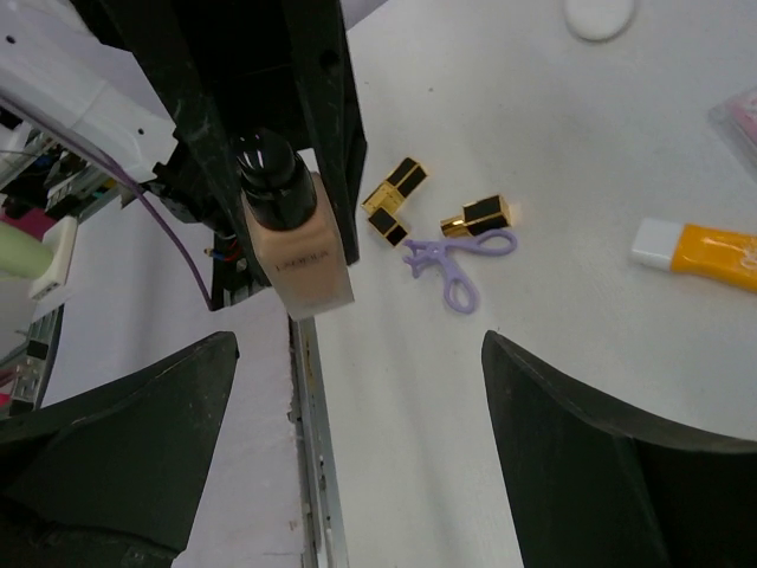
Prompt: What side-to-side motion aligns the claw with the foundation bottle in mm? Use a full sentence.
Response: In the left-right direction, the foundation bottle is displaced from the claw by 23 mm to the left.

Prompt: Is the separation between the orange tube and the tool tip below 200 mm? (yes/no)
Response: No

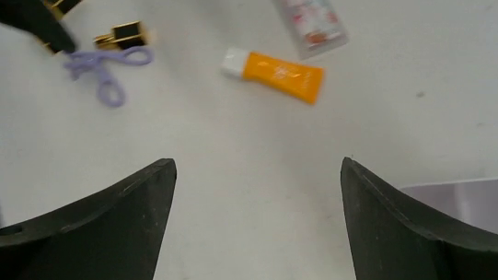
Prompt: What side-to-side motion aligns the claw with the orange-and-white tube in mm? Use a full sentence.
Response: In the left-right direction, the orange-and-white tube is displaced from the claw by 7 mm to the right.

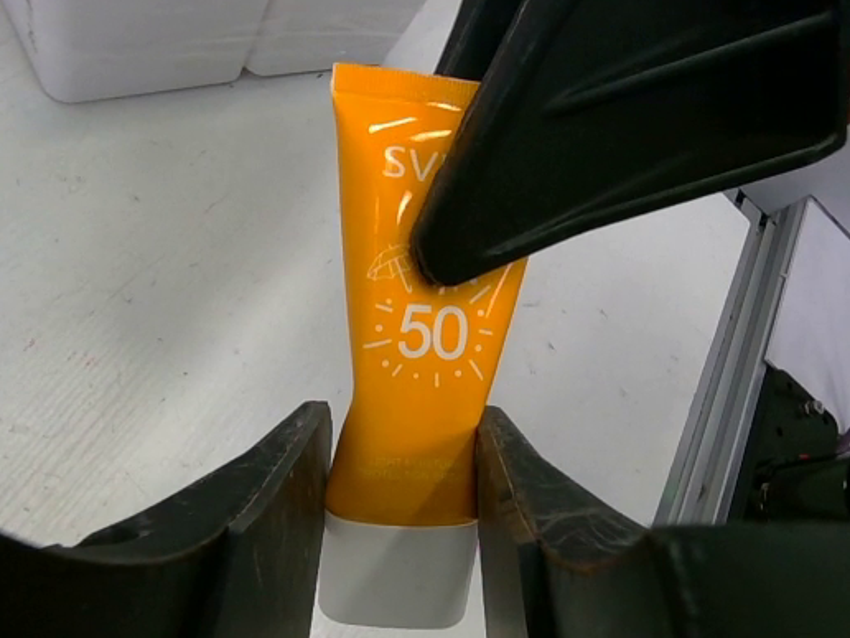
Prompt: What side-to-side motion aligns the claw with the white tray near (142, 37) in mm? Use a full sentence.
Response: In the left-right direction, the white tray near (142, 37) is displaced from the claw by 111 mm to the left.

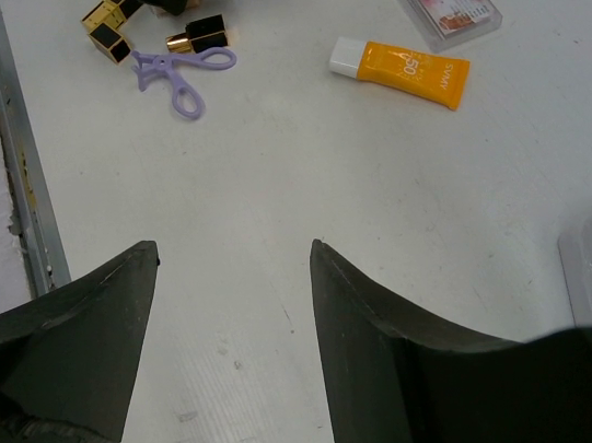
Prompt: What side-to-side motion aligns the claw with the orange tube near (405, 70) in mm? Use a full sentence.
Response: In the left-right direction, the orange tube near (405, 70) is displaced from the claw by 137 mm to the right.

